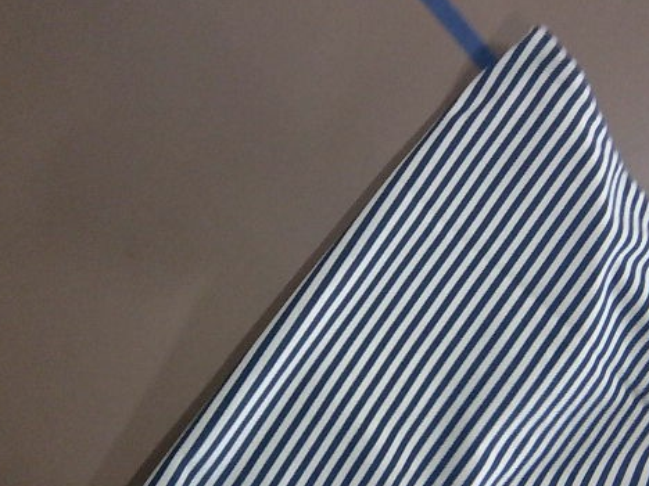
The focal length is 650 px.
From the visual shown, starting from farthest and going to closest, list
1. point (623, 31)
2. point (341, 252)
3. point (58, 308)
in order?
point (623, 31)
point (341, 252)
point (58, 308)

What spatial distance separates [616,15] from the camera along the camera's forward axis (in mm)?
300

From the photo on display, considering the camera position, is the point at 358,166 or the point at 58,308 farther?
the point at 358,166

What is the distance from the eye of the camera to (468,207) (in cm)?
28.0

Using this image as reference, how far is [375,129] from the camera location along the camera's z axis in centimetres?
27.6

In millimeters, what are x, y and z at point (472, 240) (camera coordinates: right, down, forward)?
(64, -1, 280)

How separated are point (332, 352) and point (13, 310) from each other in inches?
4.87

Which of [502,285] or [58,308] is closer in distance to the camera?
[58,308]

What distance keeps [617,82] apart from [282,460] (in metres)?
0.226

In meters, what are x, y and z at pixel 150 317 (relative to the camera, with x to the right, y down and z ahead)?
(-0.068, 0.029, 0.252)

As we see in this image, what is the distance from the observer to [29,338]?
24.3 centimetres

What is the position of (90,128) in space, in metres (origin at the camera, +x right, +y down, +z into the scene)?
(-0.091, -0.045, 0.255)

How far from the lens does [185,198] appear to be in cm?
25.9

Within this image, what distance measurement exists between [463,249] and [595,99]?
93mm

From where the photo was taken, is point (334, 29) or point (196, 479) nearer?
point (196, 479)

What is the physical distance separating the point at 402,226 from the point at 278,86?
78mm

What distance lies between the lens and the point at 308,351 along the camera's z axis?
0.262 metres

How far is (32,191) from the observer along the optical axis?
24.8cm

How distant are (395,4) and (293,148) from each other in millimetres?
78

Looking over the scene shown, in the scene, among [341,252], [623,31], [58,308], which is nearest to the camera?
[58,308]

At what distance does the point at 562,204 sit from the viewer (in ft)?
0.942

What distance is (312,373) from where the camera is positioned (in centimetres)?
26.2

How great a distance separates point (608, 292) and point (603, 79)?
97mm
